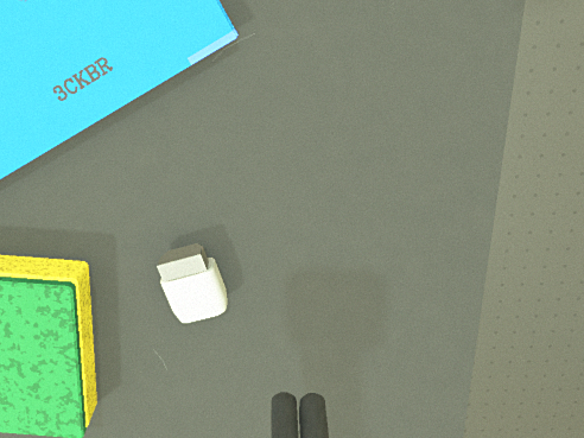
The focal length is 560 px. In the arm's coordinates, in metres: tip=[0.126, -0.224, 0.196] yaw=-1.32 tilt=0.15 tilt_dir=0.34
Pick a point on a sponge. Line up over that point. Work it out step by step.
Sponge: pixel (24, 343)
Going straight down, the gripper lands at: (285, 196)
Error right in the image ≈ -0.119 m
Error up in the image ≈ -0.066 m
Image right, in the arm's axes = (cos(yaw), sin(yaw)) = (cos(-1.32), sin(-1.32)) = (0.248, -0.969)
Image up, in the arm's axes = (-sin(yaw), cos(yaw)) = (0.969, 0.248)
Move = error right * image right + error up * image up = -0.119 * (0.248, -0.969) + (-0.066) * (0.969, 0.248) = (-0.093, 0.099) m
Goal = tip + move = (0.126, -0.224) + (-0.093, 0.099) = (0.033, -0.125) m
Distance to move = sqrt((-0.093)^2 + 0.099^2) = 0.136 m
Lined up before the move (within 0.02 m)? 0.136 >= 0.02, so no
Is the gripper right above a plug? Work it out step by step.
Plug: pixel (192, 283)
Going straight down, the gripper lands at: (285, 196)
Error right in the image ≈ -0.041 m
Error up in the image ≈ -0.036 m
Image right, in the arm's axes = (cos(yaw), sin(yaw)) = (cos(-1.32), sin(-1.32)) = (0.248, -0.969)
Image up, in the arm's axes = (-sin(yaw), cos(yaw)) = (0.969, 0.248)
Move = error right * image right + error up * image up = -0.041 * (0.248, -0.969) + (-0.036) * (0.969, 0.248) = (-0.045, 0.031) m
Goal = tip + move = (0.126, -0.224) + (-0.045, 0.031) = (0.081, -0.193) m
Distance to move = sqrt((-0.045)^2 + 0.031^2) = 0.055 m
Lined up (within 0.02 m)? 0.055 >= 0.02, so no
